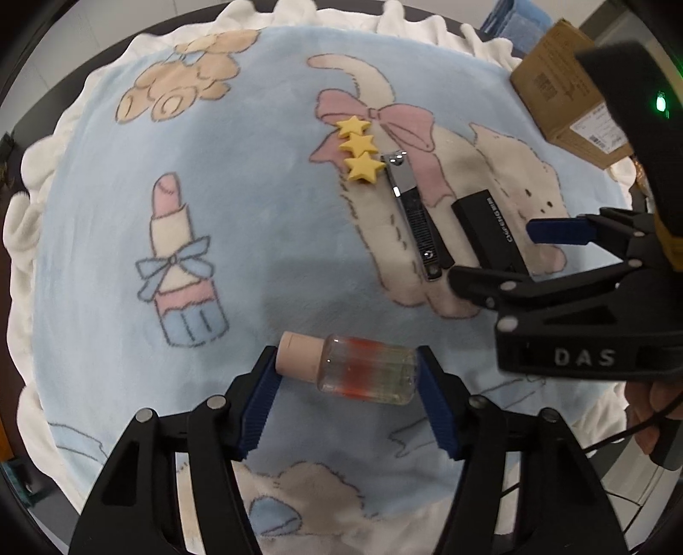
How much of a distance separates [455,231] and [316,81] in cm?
13.3

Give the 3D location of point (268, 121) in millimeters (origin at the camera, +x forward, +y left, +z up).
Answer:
(125, 46, 93)

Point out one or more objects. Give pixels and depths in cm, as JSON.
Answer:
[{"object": "bottle", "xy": [363, 369], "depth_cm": 9.4}]

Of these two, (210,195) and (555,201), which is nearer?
(210,195)

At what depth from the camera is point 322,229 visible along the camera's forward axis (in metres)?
0.122

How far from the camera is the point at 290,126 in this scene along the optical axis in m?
0.127

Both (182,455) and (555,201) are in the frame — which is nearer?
(182,455)

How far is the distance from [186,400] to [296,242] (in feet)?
0.300

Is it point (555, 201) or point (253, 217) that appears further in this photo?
point (555, 201)

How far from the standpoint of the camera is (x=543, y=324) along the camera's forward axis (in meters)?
0.064

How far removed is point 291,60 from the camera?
13.7 centimetres

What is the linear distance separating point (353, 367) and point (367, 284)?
0.137ft

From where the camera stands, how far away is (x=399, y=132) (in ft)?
0.460

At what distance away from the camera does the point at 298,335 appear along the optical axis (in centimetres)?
10.1

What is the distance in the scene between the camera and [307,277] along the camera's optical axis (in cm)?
11.6

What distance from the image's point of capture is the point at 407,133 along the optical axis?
0.141 meters

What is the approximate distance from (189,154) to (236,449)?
0.141 m

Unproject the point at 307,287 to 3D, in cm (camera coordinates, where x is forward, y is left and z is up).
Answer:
(11.5, 1.8, -0.2)
